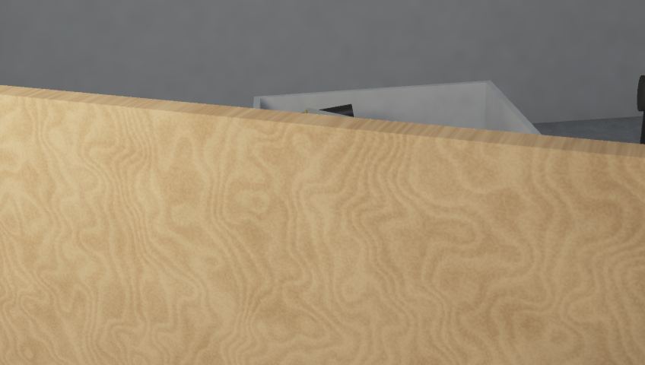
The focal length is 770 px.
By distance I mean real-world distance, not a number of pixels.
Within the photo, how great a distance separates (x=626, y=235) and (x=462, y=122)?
92.3 cm

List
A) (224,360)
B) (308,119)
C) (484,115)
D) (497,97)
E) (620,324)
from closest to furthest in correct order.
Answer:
1. (620,324)
2. (308,119)
3. (224,360)
4. (497,97)
5. (484,115)

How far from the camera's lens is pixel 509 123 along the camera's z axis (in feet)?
3.839

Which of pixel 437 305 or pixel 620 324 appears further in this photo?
pixel 437 305

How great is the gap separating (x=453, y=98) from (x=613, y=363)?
2.939ft

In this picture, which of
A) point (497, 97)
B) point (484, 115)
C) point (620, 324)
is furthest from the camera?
point (484, 115)

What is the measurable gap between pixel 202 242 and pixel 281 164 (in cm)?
9.6

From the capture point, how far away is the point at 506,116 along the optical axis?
1188 mm

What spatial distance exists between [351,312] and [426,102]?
839mm

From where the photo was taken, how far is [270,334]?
54.9 cm

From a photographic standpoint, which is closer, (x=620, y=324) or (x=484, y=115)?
(x=620, y=324)

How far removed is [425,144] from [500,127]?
0.821m

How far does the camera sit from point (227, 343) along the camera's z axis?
57.0 centimetres

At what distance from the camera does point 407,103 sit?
4.277ft

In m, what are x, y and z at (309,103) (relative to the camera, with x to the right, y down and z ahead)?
(-0.021, -0.133, 1.293)

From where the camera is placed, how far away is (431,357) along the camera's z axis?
49.7 cm

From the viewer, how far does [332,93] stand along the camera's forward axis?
128.9 cm

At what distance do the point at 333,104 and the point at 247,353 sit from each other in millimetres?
778

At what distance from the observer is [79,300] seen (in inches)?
24.49

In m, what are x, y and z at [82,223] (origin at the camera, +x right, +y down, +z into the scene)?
(-0.182, 0.031, 0.585)

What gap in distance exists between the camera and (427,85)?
129.8cm

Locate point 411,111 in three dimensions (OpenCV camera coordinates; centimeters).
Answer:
(15.0, -12.0, 130.9)
